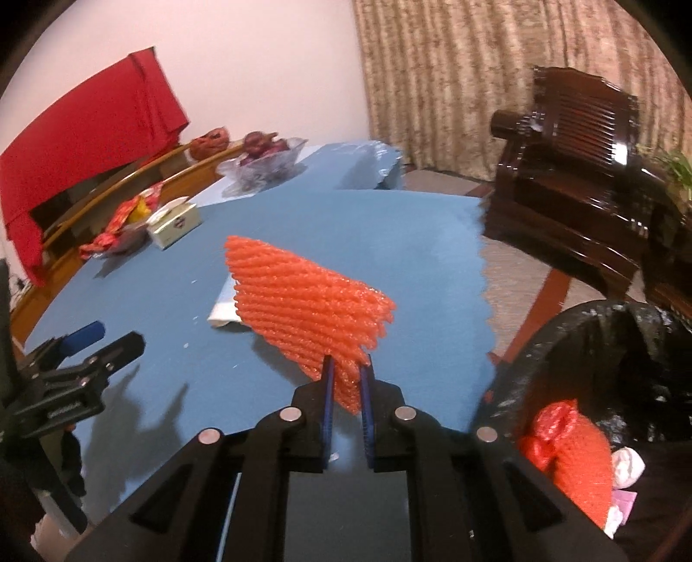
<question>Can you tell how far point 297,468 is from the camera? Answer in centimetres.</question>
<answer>It's roughly 6.2 centimetres from the lens.</answer>
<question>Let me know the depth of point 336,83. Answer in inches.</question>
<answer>Approximately 69.0 inches.</answer>
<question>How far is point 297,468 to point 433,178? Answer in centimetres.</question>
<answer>Straight line: 217.7 centimetres.</answer>
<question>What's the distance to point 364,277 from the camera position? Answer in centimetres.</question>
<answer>I'd say 29.4 centimetres.</answer>
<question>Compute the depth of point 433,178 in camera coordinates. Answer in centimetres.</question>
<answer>188.2 centimetres.</answer>
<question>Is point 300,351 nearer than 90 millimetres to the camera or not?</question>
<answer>Nope</answer>
